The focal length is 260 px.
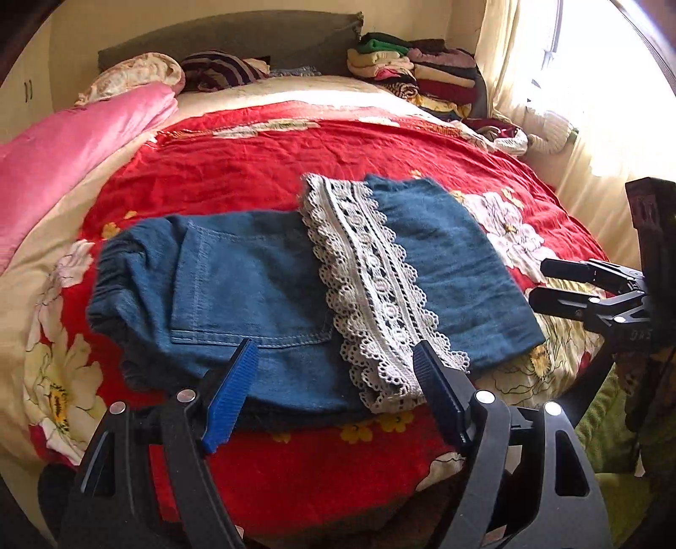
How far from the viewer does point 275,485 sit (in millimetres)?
115

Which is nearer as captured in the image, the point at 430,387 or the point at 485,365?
the point at 430,387

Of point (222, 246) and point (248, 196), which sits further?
point (248, 196)

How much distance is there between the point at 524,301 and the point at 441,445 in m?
0.148

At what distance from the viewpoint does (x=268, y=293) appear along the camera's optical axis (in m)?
0.171

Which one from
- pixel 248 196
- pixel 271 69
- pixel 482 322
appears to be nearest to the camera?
pixel 482 322

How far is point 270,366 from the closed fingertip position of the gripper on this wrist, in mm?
41

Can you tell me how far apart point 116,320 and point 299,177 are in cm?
25.5

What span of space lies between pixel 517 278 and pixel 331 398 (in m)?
0.233

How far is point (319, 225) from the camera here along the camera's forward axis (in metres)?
0.201

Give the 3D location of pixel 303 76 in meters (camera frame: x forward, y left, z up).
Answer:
(1.373, 0.222, 1.391)

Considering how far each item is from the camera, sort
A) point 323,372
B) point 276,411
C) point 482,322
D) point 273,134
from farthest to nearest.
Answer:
point 273,134 > point 482,322 > point 323,372 > point 276,411

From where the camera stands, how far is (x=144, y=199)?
0.249 metres

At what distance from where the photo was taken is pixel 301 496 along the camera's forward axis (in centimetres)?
11.5

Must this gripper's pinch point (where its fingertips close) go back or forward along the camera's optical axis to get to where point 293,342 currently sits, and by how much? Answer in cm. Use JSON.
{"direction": "forward", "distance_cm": 2.4}

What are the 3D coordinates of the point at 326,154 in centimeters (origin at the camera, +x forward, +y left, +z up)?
(35.6, 1.4, 18.5)

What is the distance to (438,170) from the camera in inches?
15.03

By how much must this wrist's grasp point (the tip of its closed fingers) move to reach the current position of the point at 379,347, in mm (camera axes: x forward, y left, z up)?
(18, -26, -6)

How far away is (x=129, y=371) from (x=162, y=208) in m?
0.200

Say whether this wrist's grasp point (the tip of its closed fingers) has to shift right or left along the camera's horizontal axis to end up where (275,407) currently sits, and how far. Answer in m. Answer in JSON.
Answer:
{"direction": "left", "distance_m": 0.032}

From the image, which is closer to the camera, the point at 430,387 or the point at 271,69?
the point at 430,387

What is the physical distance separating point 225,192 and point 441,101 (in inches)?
72.60

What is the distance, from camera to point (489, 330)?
17.9cm

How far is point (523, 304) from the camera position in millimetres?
192

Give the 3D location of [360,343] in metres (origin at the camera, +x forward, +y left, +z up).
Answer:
(0.153, -0.015, -0.039)

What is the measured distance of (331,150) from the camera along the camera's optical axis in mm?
368

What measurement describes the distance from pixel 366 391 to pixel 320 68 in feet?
7.100
